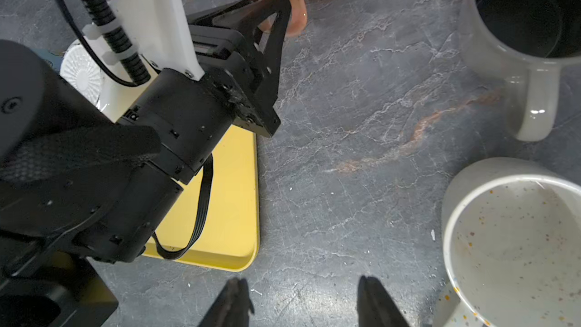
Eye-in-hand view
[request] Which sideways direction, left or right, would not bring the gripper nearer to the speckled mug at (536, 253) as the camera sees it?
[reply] Left
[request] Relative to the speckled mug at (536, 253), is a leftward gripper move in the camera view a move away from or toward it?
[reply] Away from
